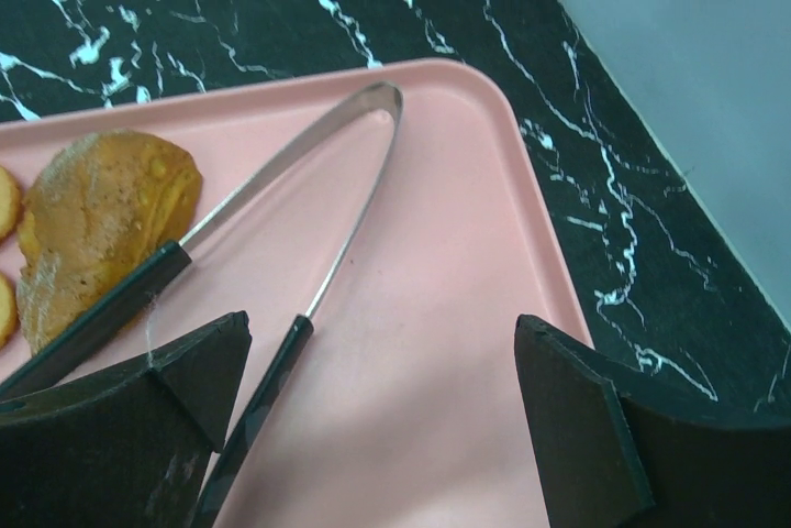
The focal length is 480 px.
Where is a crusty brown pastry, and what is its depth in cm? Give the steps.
Position in the image: (112, 195)
Opposite edges: (21, 274), (179, 146)
Size in the image = √((179 - 21)² + (274 - 146)²) = 203 px
Real size ≈ 7.7 cm
Distance from the camera = focal length · real size / size in the image = 480 · 7.7 / 203 = 18.2 cm
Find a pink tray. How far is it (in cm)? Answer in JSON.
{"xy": [393, 444], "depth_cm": 18.7}
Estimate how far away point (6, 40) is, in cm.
21.6
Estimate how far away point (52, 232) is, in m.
0.174
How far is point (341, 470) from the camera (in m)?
0.182
